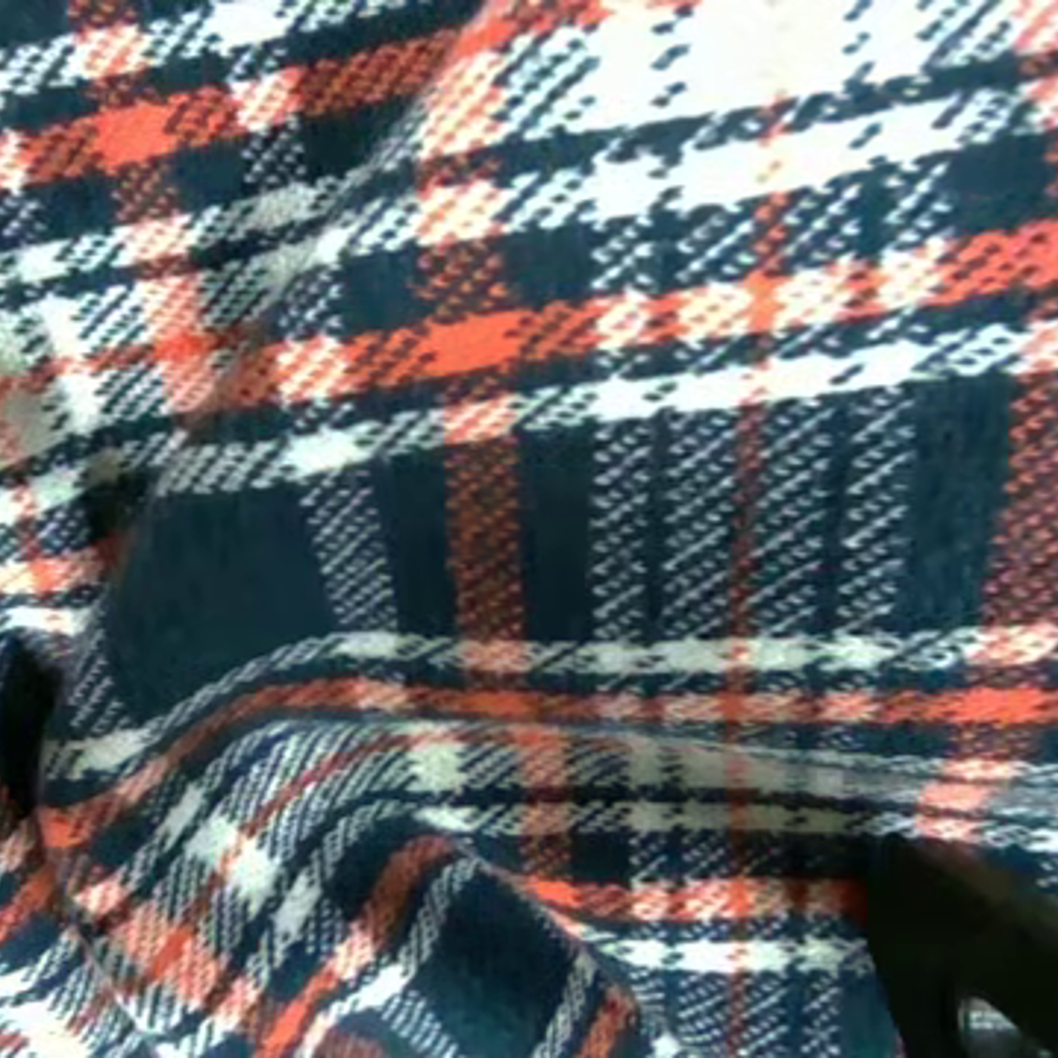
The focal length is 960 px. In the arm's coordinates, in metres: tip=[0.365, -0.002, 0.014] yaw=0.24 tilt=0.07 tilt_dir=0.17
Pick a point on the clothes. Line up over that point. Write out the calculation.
Clothes: at (530, 442)
Going straight down, the gripper lands at: (430, 845)
Gap right in the picture ≈ 0.007 m
Gap up in the picture ≈ 0.046 m
Picture right, in the arm's axes = (cos(yaw), sin(yaw)) = (cos(0.24), sin(0.24)) = (0.971, 0.238)
Picture up, in the arm's axes = (-sin(yaw), cos(yaw)) = (-0.238, 0.971)
Move = gap right · picture right + gap up · picture up = 0.007 · (0.971, 0.238) + 0.046 · (-0.238, 0.971) = (-0.004, 0.046) m
Goal = tip + move = (0.365, -0.002) + (-0.004, 0.046) = (0.361, 0.044) m
Length of the move = √((-0.004)² + 0.046²) = 0.046 m
Lined up to begin with (within 0.02 m)? 0.046 ≥ 0.02, so no
